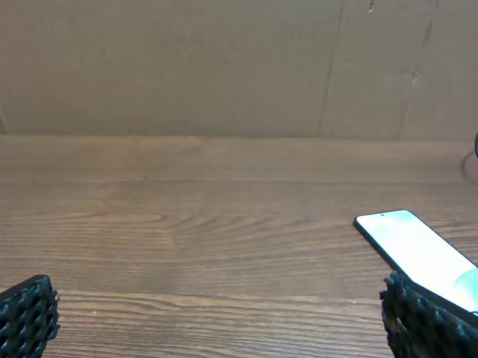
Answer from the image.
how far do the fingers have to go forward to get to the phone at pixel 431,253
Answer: 19.2 centimeters
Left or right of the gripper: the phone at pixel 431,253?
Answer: right
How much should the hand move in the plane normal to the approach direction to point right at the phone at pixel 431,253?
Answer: right by 22.6 centimeters, then down by 14.0 centimeters
